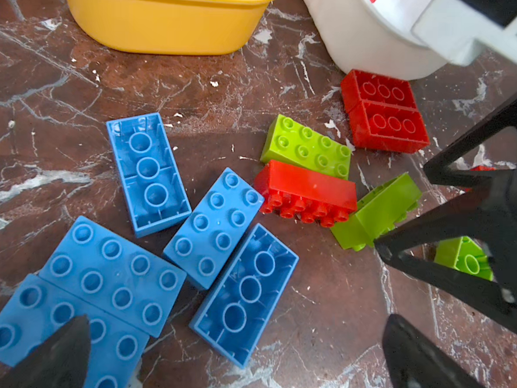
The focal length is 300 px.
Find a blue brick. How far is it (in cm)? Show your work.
Location: (206, 239)
Edge pixels: (185, 270), (249, 185)
Apparent span = sqrt((249 - 185)**2 + (270 - 185)**2) = 106 px
Actual span ~ 6.2 cm
Distance = focal length * actual span / apparent span = 300 * 6.2 / 106 = 17.5 cm
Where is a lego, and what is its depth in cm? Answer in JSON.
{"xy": [229, 321], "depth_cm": 15.6}
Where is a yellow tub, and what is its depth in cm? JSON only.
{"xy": [133, 6], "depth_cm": 17.7}
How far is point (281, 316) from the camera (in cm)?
18.4
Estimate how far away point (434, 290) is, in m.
0.227
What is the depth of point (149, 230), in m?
0.160
